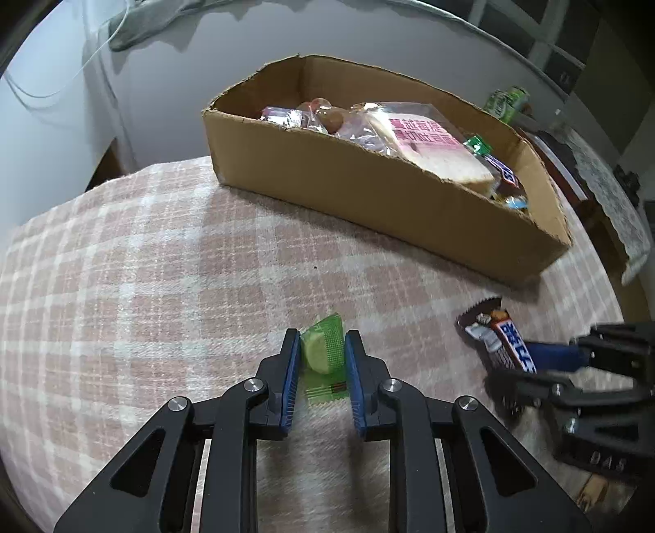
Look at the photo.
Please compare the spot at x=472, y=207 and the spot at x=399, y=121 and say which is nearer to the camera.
The spot at x=472, y=207
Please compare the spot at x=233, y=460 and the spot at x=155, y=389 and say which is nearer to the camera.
The spot at x=233, y=460
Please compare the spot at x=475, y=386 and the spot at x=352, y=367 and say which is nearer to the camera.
The spot at x=352, y=367
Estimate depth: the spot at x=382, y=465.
Roughly 9.7 cm
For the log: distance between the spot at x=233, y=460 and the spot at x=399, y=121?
Roughly 21.5 cm
